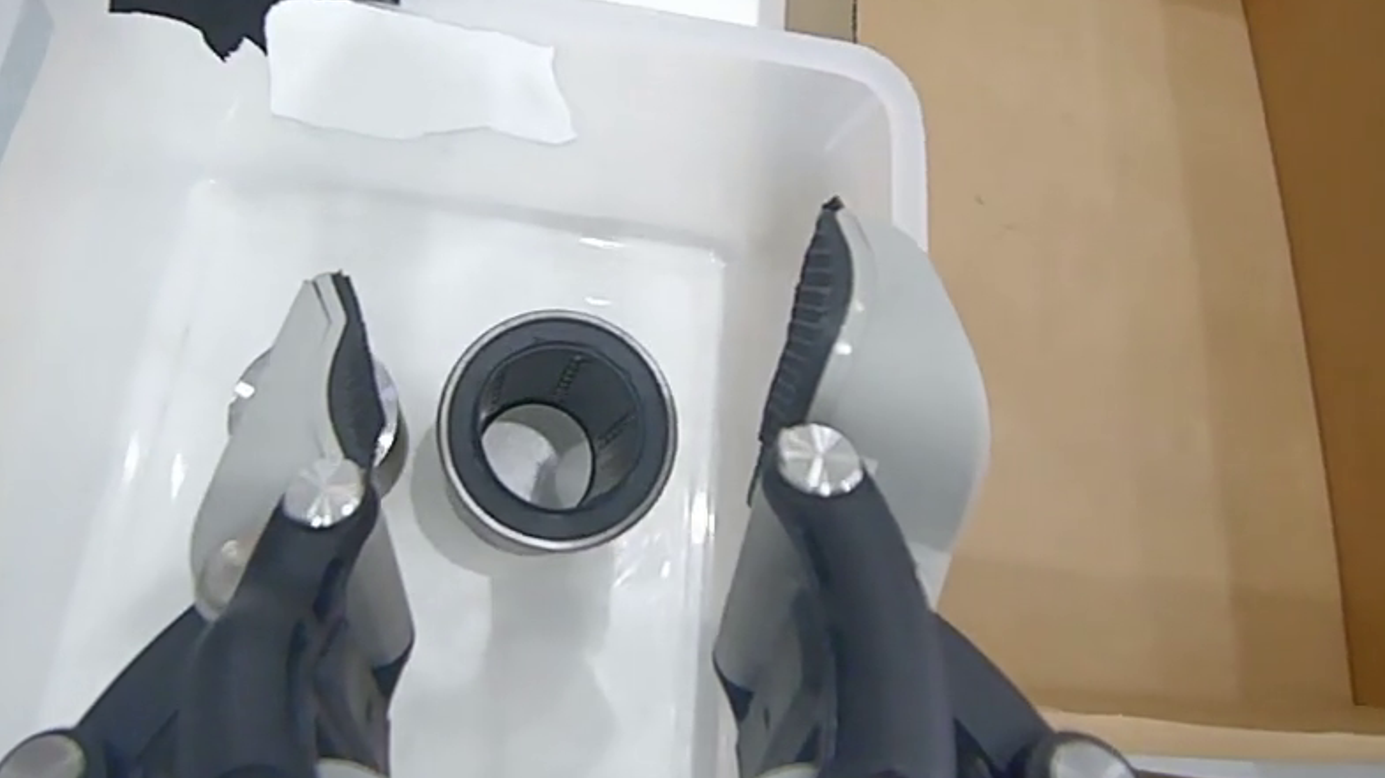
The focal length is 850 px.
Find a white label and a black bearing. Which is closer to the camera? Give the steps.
White label: pixel (413, 87), depth ~ 20.9 cm
Black bearing: pixel (556, 456), depth ~ 24.5 cm
Depths: 20.9 < 24.5
Closer to the camera: white label
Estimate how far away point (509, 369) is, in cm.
18.9
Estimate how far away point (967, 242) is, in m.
0.287
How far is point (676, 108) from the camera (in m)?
0.209
